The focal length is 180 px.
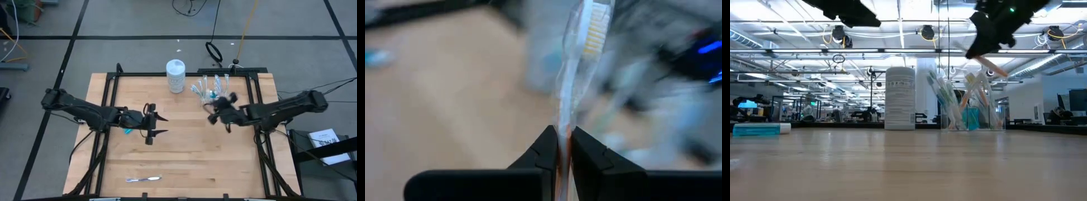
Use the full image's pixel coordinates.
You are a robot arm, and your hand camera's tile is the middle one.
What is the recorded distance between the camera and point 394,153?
265 millimetres

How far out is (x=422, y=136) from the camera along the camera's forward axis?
288mm

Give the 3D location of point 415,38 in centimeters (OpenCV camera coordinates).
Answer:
(-31.5, -15.3, 43.8)

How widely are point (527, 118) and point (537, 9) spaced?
0.614ft

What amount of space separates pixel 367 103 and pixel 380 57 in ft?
0.40

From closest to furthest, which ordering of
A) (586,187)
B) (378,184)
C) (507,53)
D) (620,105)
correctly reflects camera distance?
(586,187) → (378,184) → (620,105) → (507,53)

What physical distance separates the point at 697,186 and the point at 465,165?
289mm

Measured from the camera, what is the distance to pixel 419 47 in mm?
418

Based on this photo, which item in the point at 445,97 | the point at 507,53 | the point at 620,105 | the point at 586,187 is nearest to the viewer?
the point at 586,187

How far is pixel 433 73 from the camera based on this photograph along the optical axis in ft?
1.23

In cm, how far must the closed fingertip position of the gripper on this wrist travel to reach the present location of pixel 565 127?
1.1

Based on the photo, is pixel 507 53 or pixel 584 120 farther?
pixel 507 53

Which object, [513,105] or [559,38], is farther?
[513,105]

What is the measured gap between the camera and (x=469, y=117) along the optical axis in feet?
1.05

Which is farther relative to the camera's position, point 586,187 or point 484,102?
point 484,102

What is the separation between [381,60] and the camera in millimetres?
375

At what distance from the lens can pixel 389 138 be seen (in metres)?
0.28

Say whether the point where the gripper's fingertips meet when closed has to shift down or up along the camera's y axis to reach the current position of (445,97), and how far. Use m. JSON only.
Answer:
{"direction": "up", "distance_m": 0.025}

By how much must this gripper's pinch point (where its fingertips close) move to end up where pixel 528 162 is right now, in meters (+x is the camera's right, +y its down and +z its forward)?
(-0.016, 0.003, -0.047)

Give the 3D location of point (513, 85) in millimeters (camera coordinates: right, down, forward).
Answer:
(-67, -34, 386)

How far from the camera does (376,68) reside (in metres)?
0.36

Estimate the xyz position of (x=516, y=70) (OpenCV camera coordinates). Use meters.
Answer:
(-0.066, -0.072, 0.418)

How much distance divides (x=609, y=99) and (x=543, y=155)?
363mm

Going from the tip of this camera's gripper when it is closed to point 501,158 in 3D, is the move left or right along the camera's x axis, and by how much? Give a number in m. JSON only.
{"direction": "left", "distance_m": 0.078}

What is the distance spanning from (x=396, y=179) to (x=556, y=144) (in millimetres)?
280

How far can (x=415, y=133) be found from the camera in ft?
0.95

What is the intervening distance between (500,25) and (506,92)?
265 mm
